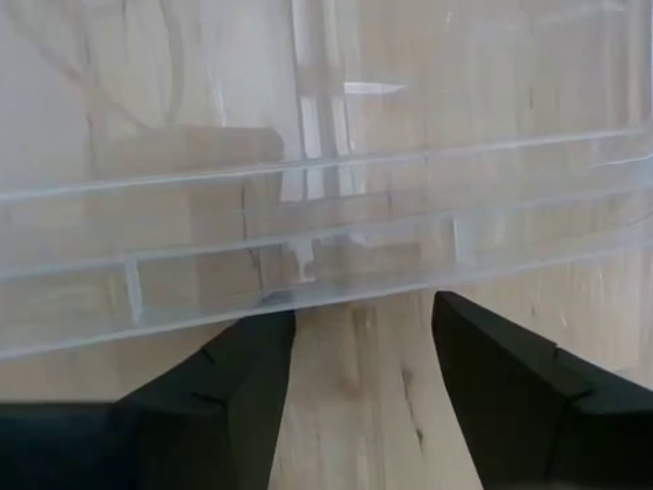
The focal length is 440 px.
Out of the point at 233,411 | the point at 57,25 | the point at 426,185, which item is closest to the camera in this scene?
the point at 233,411

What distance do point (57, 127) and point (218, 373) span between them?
2.75 inches

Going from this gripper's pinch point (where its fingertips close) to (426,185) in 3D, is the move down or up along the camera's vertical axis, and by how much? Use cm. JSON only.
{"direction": "up", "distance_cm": 3.4}

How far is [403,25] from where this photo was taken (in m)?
0.114

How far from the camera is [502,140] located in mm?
124

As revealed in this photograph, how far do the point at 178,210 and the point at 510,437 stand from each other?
0.083 metres

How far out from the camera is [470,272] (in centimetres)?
12.5

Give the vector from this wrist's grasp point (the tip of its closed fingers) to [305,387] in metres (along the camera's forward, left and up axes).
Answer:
(0.007, 0.014, -0.019)

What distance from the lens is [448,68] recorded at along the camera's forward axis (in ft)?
0.386

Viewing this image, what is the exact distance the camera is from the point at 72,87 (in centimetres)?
9.7

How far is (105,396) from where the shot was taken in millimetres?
106

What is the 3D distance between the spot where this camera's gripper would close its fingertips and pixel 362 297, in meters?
0.010

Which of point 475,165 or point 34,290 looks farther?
point 475,165

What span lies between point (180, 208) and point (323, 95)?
0.147 ft

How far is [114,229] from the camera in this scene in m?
0.102

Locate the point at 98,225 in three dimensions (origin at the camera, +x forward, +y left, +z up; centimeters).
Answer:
(10.1, 5.3, 0.5)

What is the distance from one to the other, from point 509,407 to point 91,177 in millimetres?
98

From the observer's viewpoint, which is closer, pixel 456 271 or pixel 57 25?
pixel 57 25

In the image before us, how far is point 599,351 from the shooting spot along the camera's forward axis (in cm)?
13.9

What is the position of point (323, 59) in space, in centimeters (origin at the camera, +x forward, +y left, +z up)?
(10.9, 0.1, 4.6)

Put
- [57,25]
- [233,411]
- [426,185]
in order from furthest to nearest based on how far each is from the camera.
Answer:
[426,185] → [57,25] → [233,411]

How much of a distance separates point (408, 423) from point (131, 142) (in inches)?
4.09

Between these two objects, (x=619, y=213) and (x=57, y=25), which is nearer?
(x=57, y=25)

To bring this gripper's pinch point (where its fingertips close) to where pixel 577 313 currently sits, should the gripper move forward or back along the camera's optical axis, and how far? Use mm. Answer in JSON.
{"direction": "forward", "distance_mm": 26}

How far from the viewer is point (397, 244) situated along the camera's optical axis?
11.9 centimetres

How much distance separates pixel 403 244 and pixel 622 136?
77 mm

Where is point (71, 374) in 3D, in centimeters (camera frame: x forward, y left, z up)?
(10.3, 6.1, -3.1)
